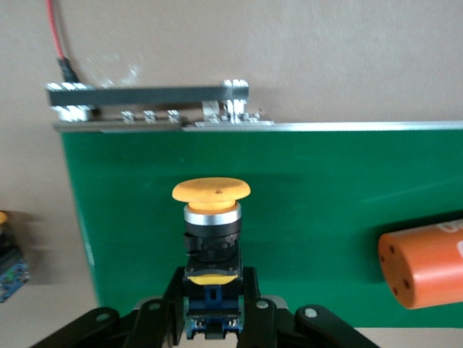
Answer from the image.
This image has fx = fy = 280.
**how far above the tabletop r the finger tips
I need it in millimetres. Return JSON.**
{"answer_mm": 101}

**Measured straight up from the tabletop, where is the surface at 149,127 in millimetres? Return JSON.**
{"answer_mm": 69}

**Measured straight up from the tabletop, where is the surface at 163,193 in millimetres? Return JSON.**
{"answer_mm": 70}

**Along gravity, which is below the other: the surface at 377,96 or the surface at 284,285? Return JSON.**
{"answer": "surface at 377,96"}

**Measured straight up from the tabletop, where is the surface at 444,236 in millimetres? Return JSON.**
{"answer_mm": 91}

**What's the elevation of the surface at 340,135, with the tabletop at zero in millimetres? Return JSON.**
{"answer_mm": 72}

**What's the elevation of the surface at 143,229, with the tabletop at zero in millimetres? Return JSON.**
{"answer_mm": 70}

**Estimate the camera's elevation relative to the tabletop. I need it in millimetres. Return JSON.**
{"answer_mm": 237}

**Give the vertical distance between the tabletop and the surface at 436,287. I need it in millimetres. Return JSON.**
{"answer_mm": 107}

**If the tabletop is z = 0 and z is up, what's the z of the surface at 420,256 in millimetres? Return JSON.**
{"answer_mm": 100}

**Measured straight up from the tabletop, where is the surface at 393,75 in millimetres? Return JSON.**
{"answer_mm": 0}

